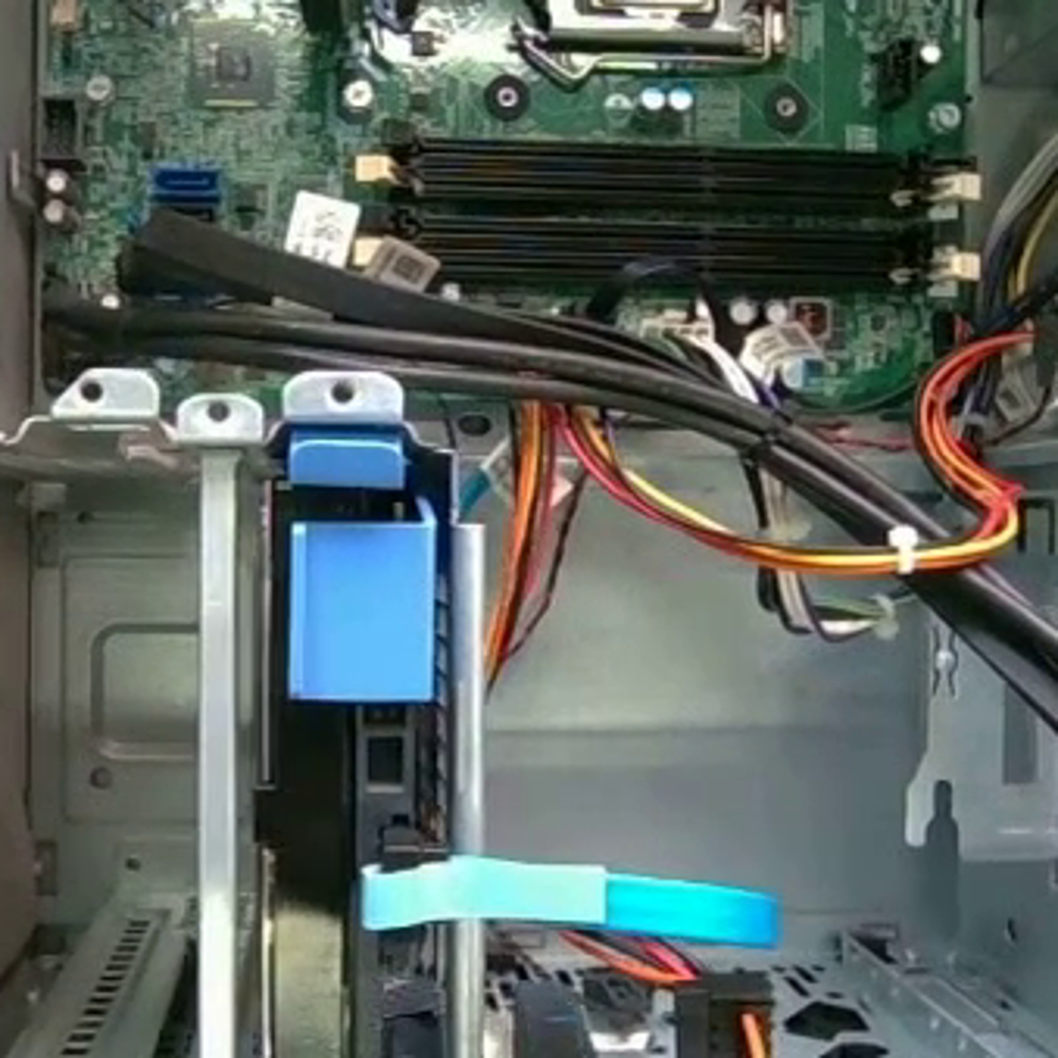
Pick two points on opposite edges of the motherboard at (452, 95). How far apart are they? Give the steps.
Physical size ≈ 24.3 cm
Edges: (42, 95), (965, 95)
Apparent size = 965 - 42 = 923 px
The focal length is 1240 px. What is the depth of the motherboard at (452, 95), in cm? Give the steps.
Distance from the camera = focal length * physical size / apparent size = 1240 * 24.3 / 923 = 32.6 cm
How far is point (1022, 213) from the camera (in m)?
0.32
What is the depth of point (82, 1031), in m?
0.24
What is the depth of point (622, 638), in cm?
34.1
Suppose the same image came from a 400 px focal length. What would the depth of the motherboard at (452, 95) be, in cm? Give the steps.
Distance from the camera = focal length * physical size / apparent size = 400 * 24.3 / 923 = 10.5 cm
